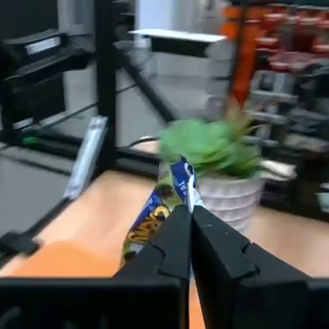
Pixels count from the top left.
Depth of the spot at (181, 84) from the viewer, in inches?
That's 145.3 in.
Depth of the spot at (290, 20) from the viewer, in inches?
That's 83.3 in.
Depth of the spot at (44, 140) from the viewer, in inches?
That's 26.7 in.
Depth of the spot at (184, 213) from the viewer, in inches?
That's 3.8 in.
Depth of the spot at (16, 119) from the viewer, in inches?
That's 25.6 in.
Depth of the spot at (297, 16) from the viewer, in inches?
That's 81.7 in.
